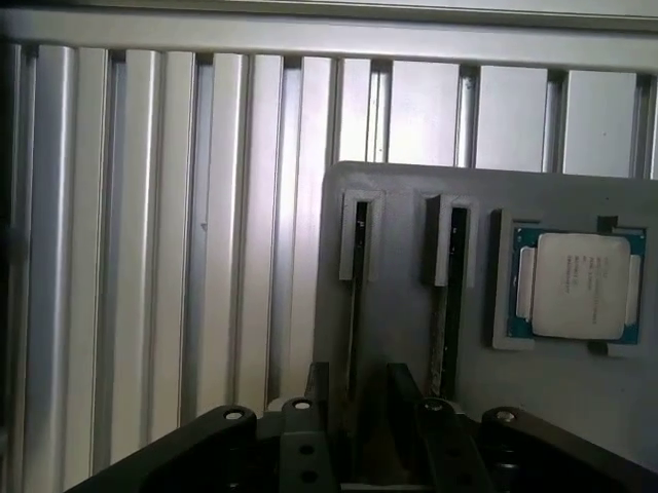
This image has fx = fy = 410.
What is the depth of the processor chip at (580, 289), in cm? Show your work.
Actual span ≈ 4.2 cm
Edge pixels: (577, 338), (584, 234)
Span in pixels = sqrt((584 - 577)^2 + (338 - 234)^2) = 104 px
Depth = focal length * actual span / span in pixels = 410 * 4.2 / 104 = 16.6 cm
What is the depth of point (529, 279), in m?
0.162
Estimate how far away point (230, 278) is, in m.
0.181
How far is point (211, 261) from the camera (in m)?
0.181
